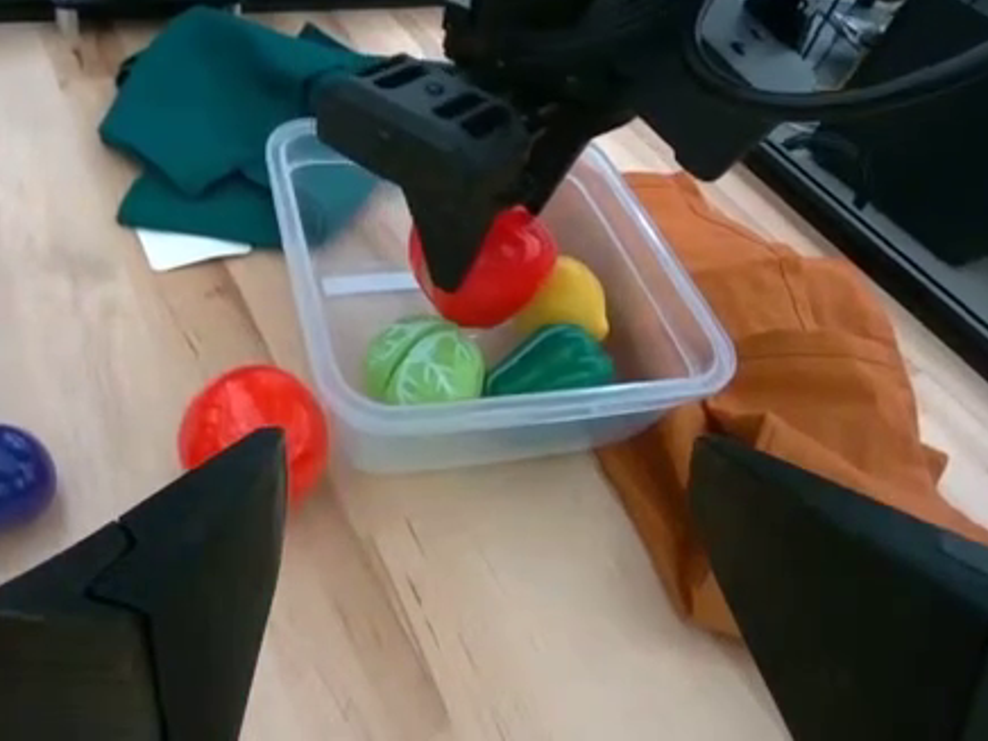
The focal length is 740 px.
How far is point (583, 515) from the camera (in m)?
0.311
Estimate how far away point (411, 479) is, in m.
0.305
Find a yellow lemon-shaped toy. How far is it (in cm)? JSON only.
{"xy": [569, 302], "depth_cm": 33.7}
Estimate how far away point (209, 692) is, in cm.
7.6
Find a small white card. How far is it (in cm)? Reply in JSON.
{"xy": [173, 250], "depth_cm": 35.9}
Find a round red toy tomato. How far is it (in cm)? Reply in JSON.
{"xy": [257, 397], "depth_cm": 26.4}
